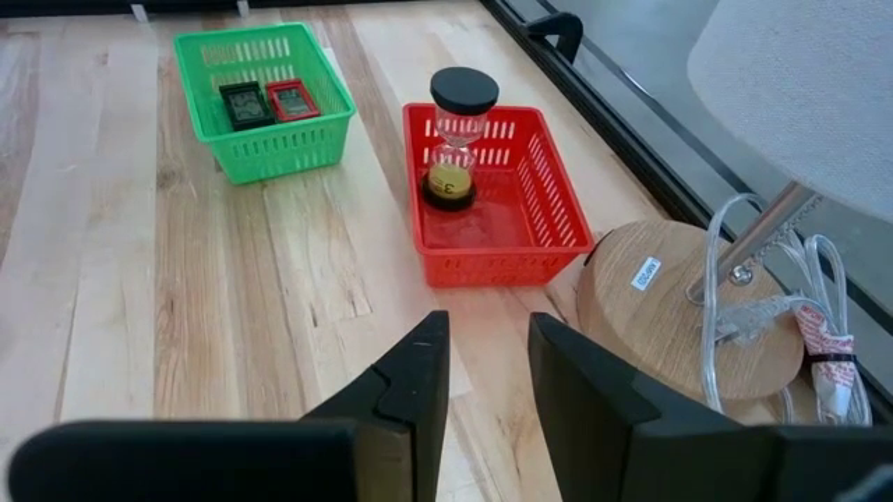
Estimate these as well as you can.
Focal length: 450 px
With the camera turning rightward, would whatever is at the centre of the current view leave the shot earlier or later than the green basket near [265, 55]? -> Later.
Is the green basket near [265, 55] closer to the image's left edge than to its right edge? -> Yes.
